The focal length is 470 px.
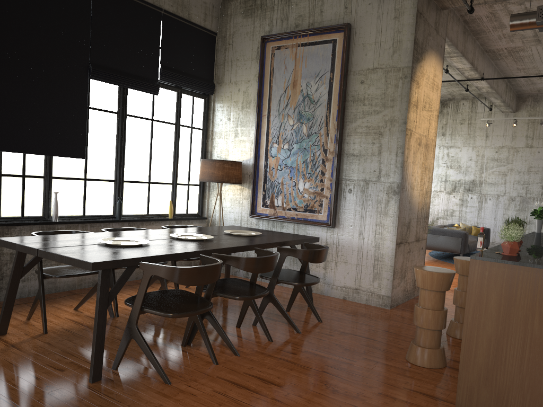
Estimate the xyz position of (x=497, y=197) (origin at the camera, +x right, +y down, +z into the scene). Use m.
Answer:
(7.80, -0.74, 16.26)

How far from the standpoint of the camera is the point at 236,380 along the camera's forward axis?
13.4ft

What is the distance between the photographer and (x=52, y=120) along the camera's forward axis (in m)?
6.29

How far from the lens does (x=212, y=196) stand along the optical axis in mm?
8852

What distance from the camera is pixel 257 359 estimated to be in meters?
4.62

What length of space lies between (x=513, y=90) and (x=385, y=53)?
10.5m

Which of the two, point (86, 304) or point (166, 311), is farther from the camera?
point (86, 304)

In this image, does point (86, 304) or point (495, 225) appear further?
point (495, 225)

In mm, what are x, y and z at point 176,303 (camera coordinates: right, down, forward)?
(-856, 771, 4249)

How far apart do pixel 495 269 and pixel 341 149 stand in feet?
13.0

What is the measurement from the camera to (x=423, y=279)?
4687 mm

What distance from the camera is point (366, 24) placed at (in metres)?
7.02

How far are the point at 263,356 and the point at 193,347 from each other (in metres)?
0.73

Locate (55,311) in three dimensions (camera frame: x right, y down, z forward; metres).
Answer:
(-2.62, 1.12, 5.70)

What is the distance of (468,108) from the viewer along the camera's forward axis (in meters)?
16.7

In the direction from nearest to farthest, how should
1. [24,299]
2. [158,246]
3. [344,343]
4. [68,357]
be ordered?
1. [68,357]
2. [158,246]
3. [344,343]
4. [24,299]

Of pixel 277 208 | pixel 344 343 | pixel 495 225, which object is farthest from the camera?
pixel 495 225

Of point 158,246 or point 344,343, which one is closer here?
point 158,246

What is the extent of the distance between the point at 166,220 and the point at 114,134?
1.67 meters

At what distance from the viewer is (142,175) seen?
7716 millimetres

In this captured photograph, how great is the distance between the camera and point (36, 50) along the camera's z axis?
6.03m

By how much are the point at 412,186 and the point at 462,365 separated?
12.5 feet

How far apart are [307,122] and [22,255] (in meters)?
4.61
